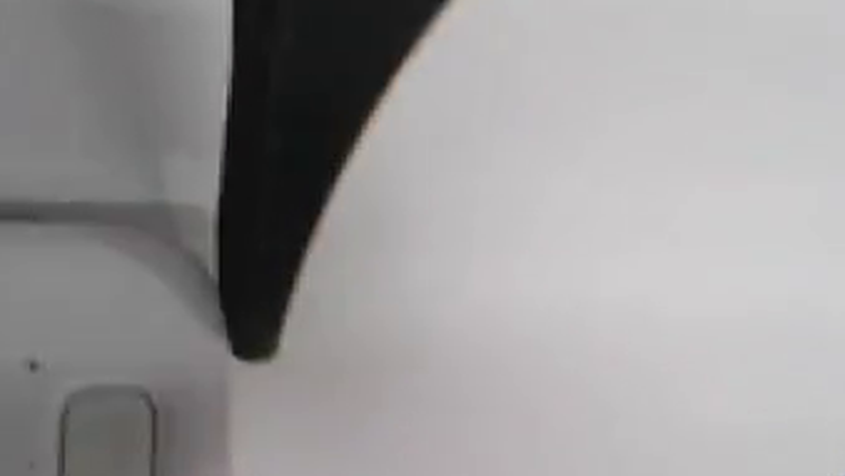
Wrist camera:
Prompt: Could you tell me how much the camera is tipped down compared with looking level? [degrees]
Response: approx. 67 degrees

